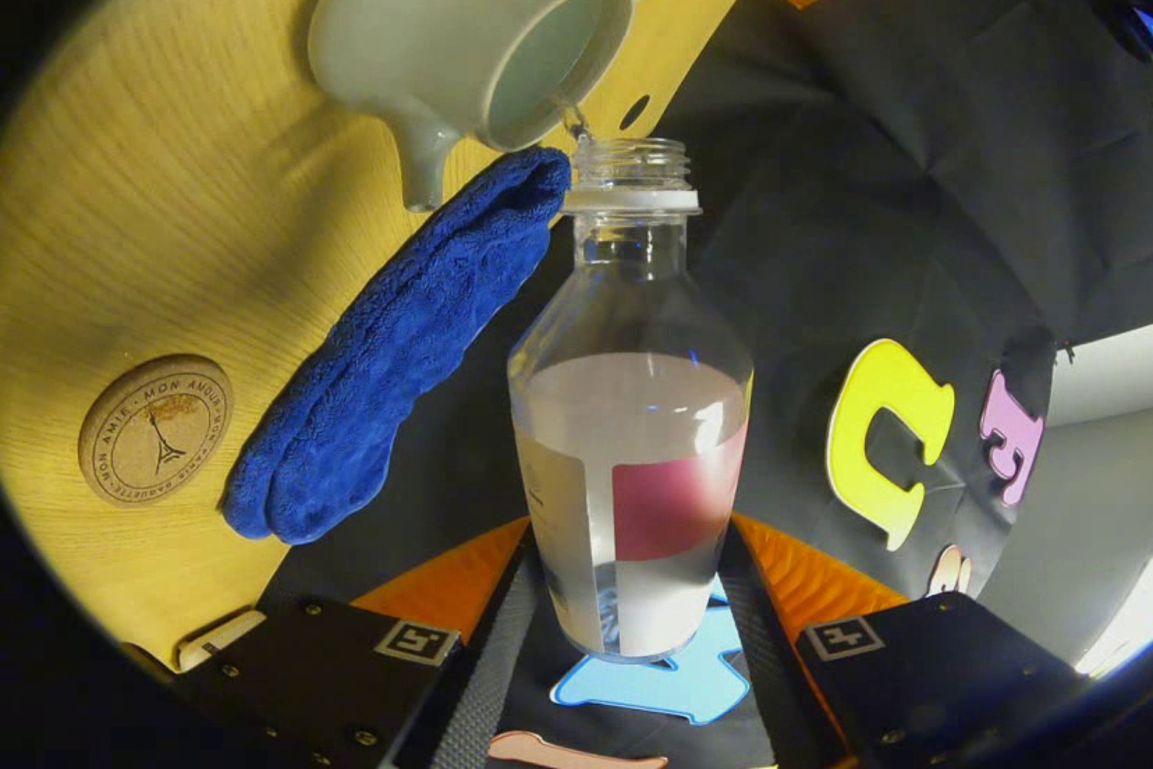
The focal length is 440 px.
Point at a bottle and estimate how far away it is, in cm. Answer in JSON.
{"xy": [627, 365], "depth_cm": 8.3}
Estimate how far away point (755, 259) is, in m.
0.57
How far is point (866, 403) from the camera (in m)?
0.54
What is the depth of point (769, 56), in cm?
56.0
